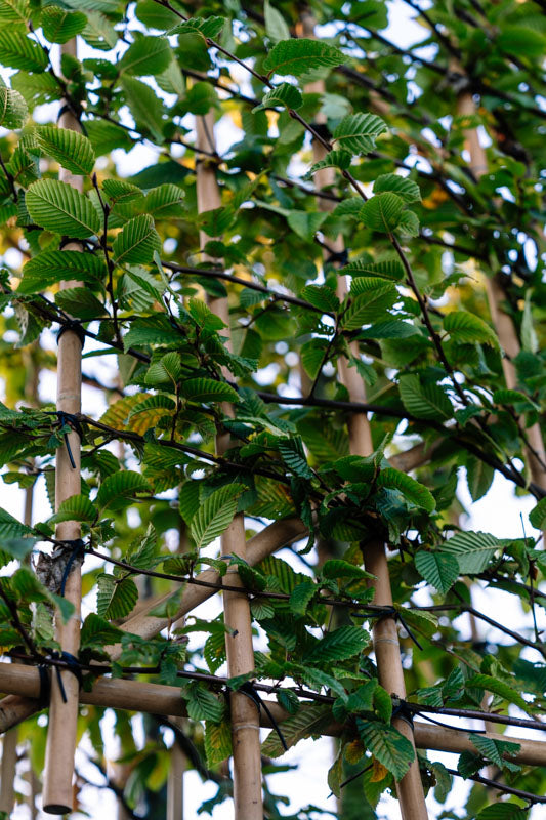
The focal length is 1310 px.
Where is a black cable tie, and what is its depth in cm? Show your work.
Pixel: (259, 704)
Edges: (245, 683), (287, 750)
Span in pixels = sqrt((287 - 245)^2 + (750 - 683)^2) = 79 px
True span ≈ 7.1 cm
Depth = focal length * true span / span in pixels = 1310 * 7.1 / 79 = 117.7 cm
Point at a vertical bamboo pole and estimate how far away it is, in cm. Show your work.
Pixel: (67, 532)
Edges: (60, 809), (73, 40)
Span in pixels = sqrt((73 - 60)^2 + (809 - 40)^2) = 769 px
True span ≈ 64.0 cm
Depth = focal length * true span / span in pixels = 1310 * 64.0 / 769 = 109.0 cm
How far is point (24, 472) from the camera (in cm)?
131.8
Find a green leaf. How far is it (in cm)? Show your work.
Pixel: (60, 270)
Edges: (23, 275), (103, 262)
Span in pixels = sqrt((103 - 23)^2 + (275 - 262)^2) = 81 px
True span ≈ 7.6 cm
Depth = focal length * true span / span in pixels = 1310 * 7.6 / 81 = 122.9 cm
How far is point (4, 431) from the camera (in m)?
1.191
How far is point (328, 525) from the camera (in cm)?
130.0
